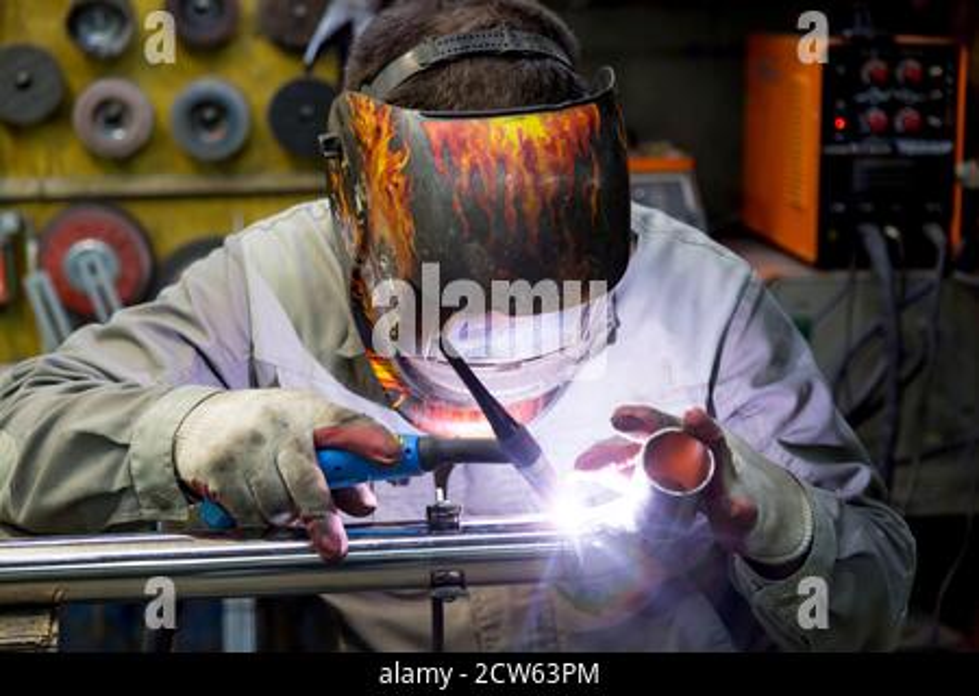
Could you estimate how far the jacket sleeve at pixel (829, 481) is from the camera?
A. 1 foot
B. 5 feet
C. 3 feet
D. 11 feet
B. 5 feet
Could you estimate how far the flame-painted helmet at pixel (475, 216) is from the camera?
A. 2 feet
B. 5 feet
B. 5 feet
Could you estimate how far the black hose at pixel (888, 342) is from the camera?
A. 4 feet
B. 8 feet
B. 8 feet
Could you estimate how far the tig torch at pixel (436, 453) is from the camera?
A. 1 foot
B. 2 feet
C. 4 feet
C. 4 feet
